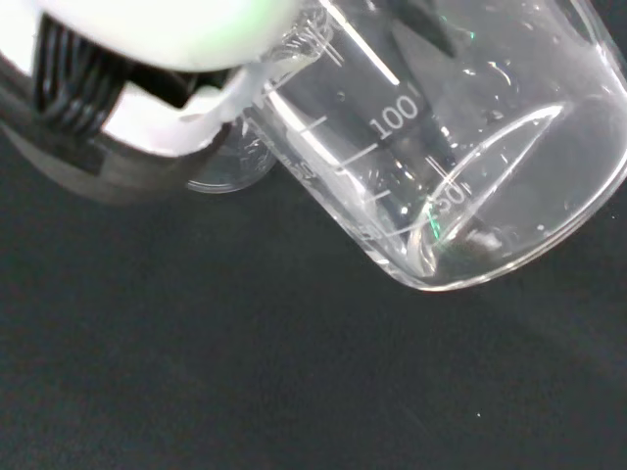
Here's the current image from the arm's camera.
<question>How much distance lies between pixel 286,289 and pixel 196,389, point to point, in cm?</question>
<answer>Looks like 5.3 cm.</answer>
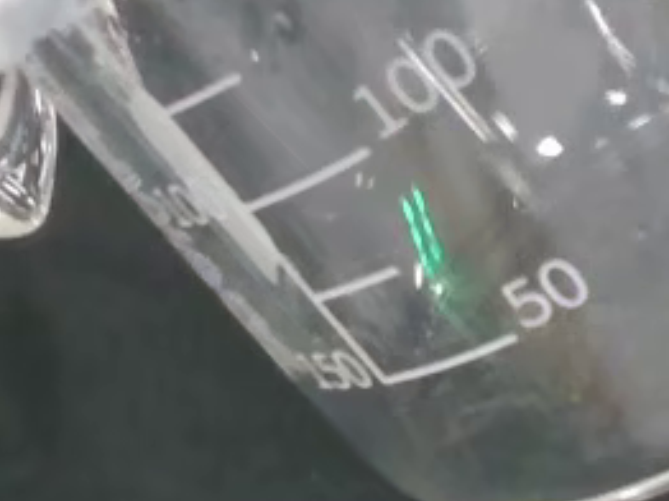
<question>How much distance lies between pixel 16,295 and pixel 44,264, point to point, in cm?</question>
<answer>Looks like 0.8 cm.</answer>
